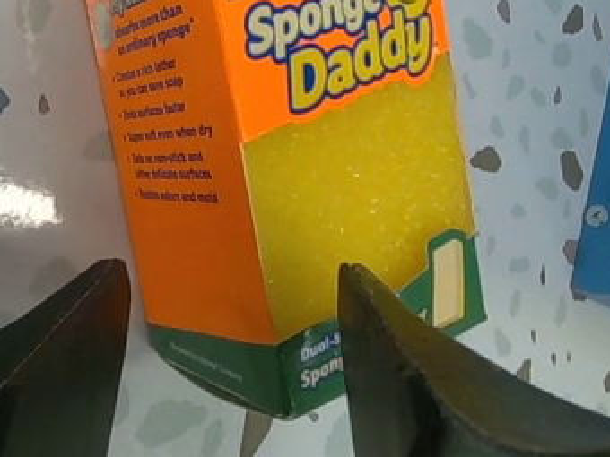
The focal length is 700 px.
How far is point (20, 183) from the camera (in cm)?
18.3
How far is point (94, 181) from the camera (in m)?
0.195
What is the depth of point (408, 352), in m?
0.093
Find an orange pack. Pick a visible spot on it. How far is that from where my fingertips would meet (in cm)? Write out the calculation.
Where the fingertips would meet: at (231, 277), depth ≈ 14.8 cm
Orange pack: at (271, 40), depth ≈ 14.8 cm
Forward = object depth - fingertip depth = 14.8 - 14.8 = 0.0 cm
Right of the fingertips ≈ 0.9 cm
Down from the fingertips ≈ -5.0 cm
Distance = sqrt(forward^2 + right^2 + down^2) = sqrt(0.0^2 + 0.9^2 + (-5.0)^2) = 5.1 cm
